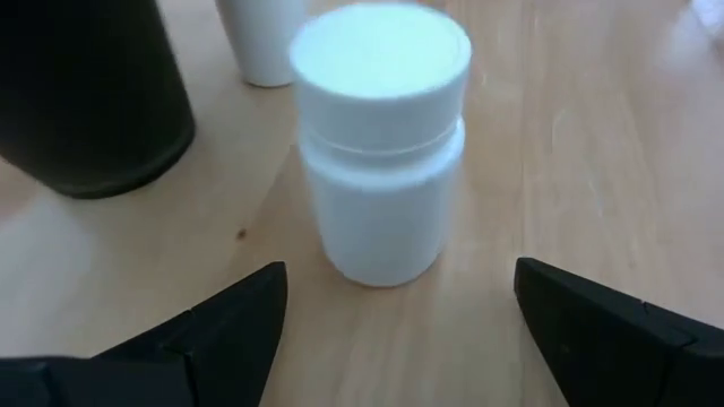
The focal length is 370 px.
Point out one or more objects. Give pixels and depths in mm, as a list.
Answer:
- bottle (379, 148): 69 mm

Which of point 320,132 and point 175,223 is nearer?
point 320,132

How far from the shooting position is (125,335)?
10.9 cm

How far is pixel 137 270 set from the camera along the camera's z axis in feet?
0.402

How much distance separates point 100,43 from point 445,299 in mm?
128

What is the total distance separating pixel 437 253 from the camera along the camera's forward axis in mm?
116

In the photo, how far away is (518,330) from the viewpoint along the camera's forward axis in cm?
10.7

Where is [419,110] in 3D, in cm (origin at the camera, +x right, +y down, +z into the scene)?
(0.9, -1.7, 6.4)

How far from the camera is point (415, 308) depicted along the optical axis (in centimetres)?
11.2

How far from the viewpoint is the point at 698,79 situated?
179 mm

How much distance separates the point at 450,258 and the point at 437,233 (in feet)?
0.077

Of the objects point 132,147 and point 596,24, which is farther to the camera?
point 596,24

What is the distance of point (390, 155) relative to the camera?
71 mm

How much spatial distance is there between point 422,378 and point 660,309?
0.057 meters

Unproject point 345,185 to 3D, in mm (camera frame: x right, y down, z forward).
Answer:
(-4, -5, 77)

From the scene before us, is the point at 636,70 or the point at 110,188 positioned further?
the point at 636,70

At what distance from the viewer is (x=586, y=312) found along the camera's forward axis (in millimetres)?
76

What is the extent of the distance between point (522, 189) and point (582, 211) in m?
0.022
